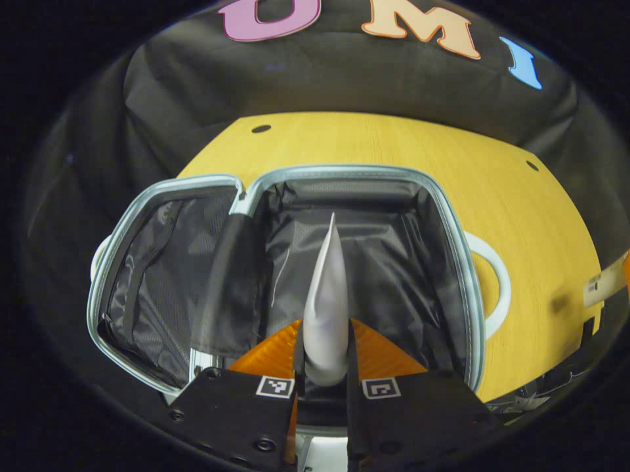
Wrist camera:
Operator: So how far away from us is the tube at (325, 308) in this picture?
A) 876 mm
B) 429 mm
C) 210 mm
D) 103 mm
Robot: D
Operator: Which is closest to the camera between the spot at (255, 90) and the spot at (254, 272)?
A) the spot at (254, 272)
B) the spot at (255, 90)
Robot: A
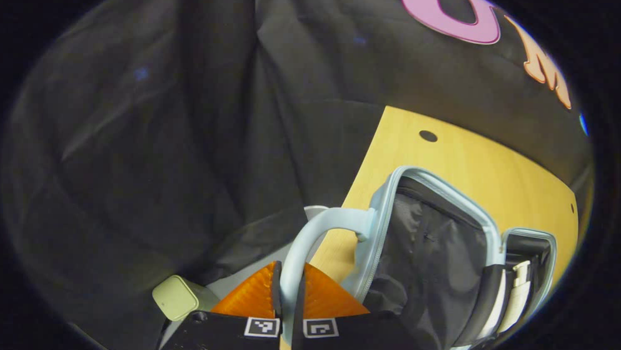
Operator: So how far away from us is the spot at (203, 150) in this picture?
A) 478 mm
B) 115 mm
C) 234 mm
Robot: A
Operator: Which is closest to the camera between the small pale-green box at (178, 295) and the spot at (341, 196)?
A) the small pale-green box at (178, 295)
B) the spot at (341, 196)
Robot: A
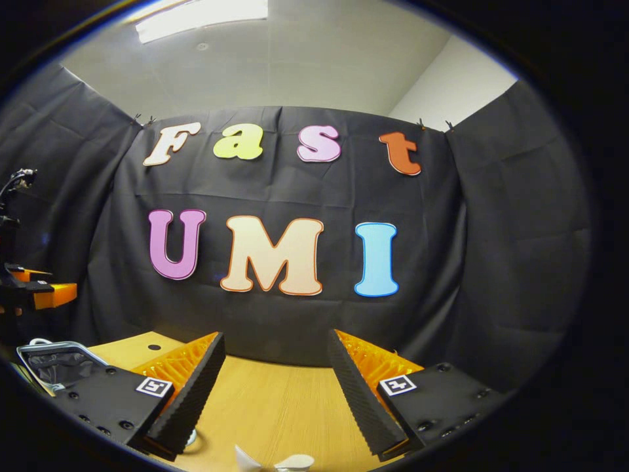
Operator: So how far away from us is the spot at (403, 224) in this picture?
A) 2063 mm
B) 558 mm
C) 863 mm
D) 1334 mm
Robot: C
